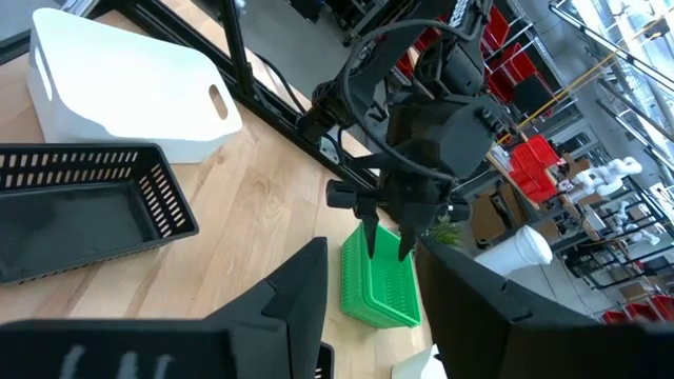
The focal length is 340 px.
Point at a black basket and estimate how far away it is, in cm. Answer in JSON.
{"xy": [95, 206], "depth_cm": 33.1}
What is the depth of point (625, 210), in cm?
388.3
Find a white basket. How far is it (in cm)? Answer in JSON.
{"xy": [124, 87], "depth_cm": 40.0}
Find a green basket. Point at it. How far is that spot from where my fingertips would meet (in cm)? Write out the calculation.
Where the fingertips would meet: pixel (372, 249), depth ~ 10.9 cm
Green basket: pixel (384, 274), depth ~ 59.1 cm
Forward = object depth - fingertip depth = 59.1 - 10.9 = 48.2 cm
Right of the fingertips ~ 6.9 cm
Down from the fingertips ~ 12.5 cm
Straight-line distance = sqrt(forward**2 + right**2 + down**2) = sqrt(48.2**2 + 6.9**2 + 12.5**2) = 50.3 cm
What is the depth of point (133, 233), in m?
0.34
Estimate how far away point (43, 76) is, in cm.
30.6
